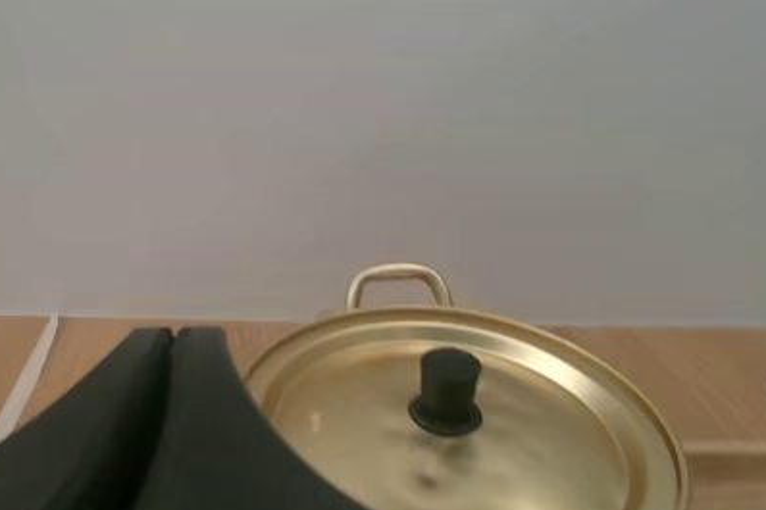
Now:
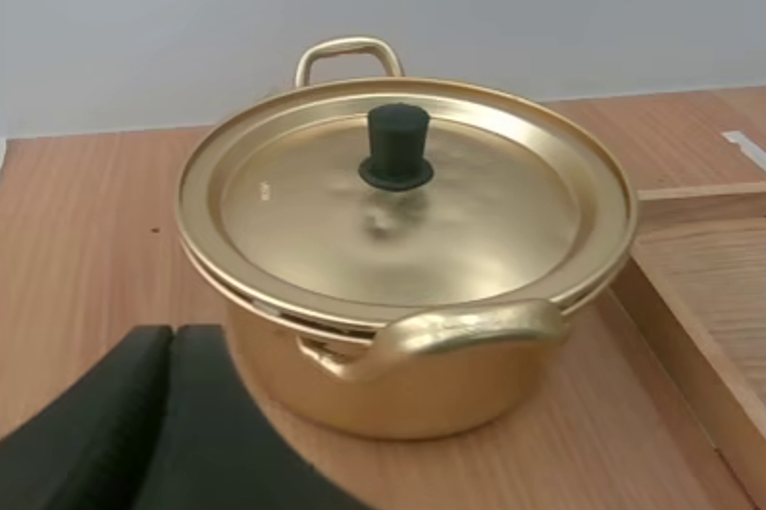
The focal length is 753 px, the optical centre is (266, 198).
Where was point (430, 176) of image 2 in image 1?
[479, 422]
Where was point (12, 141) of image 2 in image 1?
[63, 319]
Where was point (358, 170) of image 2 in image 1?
[408, 408]
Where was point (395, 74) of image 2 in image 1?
[444, 303]
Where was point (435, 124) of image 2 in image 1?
[486, 362]
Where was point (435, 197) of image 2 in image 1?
[484, 446]
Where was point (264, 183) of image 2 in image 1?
[315, 413]
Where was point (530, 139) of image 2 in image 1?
[581, 390]
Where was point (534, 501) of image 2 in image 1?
out of view
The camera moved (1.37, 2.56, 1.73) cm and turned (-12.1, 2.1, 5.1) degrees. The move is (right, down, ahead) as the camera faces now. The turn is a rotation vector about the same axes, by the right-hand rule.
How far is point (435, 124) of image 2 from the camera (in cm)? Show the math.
In image 1: (486, 362)
Lens distortion: small
Without the rotation = (486, 362) rotated by (12.1, -2.1, -5.1) degrees = (458, 182)
Parallax in y = 182 − 124 = 58 px
Pixels from centre = 182 − 198 = -16 px
Depth = (focal length × move down − pixels from centre × move ahead) ÷ parallax = (753 × 2.56 − (-16) × 1.73) ÷ 58 = (1927.68 − (-27.68)) ÷ 58 = 1955.36 ÷ 58 = 33.7 cm
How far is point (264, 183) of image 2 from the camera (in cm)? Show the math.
In image 1: (315, 413)
Lens distortion: small
Without the rotation = (315, 413) rotated by (12.1, -2.1, -5.1) degrees = (297, 245)
Parallax in y = 245 − 183 = 62 px
Pixels from centre = 245 − 198 = 47 px
Depth = (focal length × move down − pixels from centre × move ahead) ÷ parallax = (753 × 2.56 − 47 × 1.73) ÷ 62 = (1927.68 − 81.31) ÷ 62 = 1846.37 ÷ 62 = 29.8 cm
